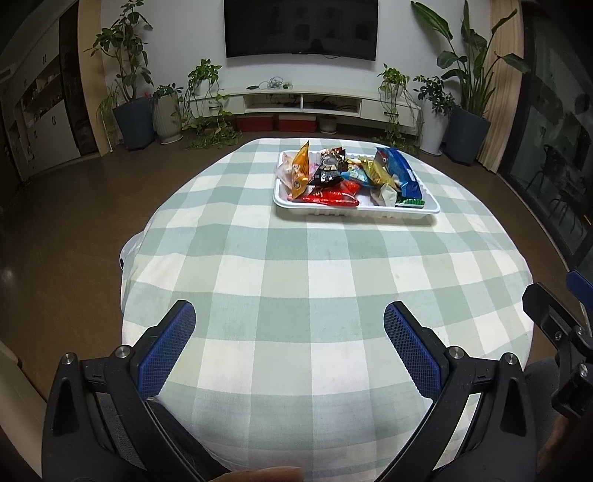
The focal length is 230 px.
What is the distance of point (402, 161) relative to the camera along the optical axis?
36.9cm

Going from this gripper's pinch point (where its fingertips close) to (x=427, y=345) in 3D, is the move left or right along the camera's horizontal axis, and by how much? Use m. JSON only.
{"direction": "right", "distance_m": 0.053}

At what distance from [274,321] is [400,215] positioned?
255 mm

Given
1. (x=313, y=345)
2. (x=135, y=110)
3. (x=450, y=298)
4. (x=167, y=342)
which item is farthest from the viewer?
(x=135, y=110)

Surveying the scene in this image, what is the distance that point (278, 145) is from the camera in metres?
0.543

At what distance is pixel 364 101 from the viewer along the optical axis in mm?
1600

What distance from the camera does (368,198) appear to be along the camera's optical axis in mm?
385

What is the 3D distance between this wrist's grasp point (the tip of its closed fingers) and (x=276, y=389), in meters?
0.108

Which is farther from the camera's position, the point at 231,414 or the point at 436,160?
the point at 436,160

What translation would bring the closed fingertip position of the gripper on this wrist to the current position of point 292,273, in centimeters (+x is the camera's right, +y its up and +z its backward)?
(0.4, -0.7, -13.6)

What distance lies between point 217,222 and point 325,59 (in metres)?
2.129

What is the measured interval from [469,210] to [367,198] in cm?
24.1

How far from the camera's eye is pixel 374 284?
0.255 m

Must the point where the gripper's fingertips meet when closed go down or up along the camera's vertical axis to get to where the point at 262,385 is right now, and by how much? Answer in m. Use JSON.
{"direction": "down", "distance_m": 0.097}

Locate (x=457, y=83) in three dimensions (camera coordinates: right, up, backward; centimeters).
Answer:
(174.5, 160.4, -147.3)

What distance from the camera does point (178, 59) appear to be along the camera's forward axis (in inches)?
59.99

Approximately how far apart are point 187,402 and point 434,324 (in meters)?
0.271

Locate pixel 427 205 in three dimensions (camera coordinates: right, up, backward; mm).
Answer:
(245, 58, -349)

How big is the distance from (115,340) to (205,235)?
0.810 meters

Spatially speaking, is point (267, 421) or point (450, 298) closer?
point (267, 421)

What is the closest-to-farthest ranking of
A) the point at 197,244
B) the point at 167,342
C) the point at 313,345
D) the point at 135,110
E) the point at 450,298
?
the point at 167,342
the point at 313,345
the point at 450,298
the point at 197,244
the point at 135,110

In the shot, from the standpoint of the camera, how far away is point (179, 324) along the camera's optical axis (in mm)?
89

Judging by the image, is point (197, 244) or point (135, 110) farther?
point (135, 110)

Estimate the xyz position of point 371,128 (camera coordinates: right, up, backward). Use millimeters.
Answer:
(799, 1077, -1956)

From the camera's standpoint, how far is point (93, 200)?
1.337 metres

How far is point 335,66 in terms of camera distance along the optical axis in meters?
1.668

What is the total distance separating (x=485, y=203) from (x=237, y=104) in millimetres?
2229
